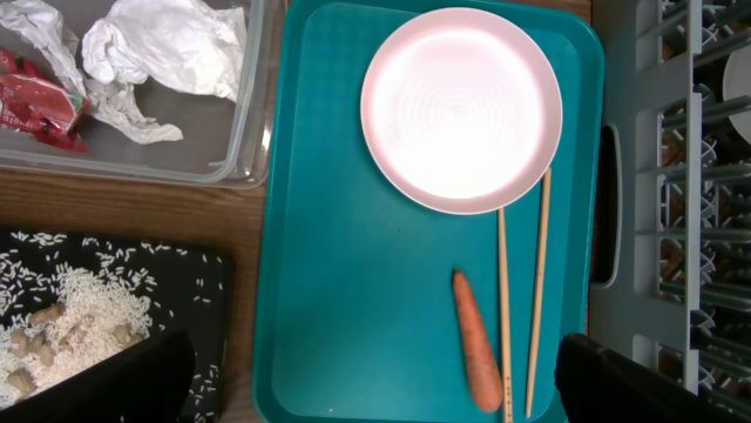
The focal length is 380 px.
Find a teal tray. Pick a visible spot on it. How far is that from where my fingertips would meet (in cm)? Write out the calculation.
Where the fingertips would meet: pixel (373, 347), depth ~ 9.5 cm
Teal tray: pixel (358, 363), depth ~ 35.0 cm
Ahead = object depth - fingertip depth = 35.0 - 9.5 = 25.5 cm
Right of the fingertips ~ -1.6 cm
Down from the fingertips ~ 10.5 cm
Distance = sqrt(ahead**2 + right**2 + down**2) = sqrt(25.5**2 + (-1.6)**2 + 10.5**2) = 27.6 cm
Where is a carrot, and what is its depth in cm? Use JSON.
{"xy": [484, 375], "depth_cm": 33.6}
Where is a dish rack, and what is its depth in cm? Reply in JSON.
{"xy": [671, 303], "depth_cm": 28.9}
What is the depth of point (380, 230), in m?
0.353
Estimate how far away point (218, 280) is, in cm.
33.9
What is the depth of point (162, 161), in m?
0.332
